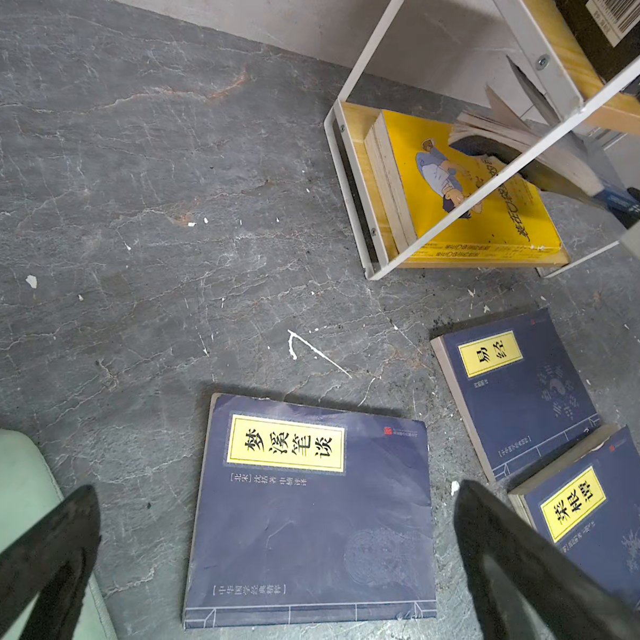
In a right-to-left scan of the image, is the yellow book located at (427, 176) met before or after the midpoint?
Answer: before
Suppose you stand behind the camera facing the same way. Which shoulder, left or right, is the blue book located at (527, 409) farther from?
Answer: left
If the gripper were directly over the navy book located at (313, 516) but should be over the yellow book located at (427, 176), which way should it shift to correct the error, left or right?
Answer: right
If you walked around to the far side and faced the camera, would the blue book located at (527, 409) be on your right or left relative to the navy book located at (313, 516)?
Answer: left
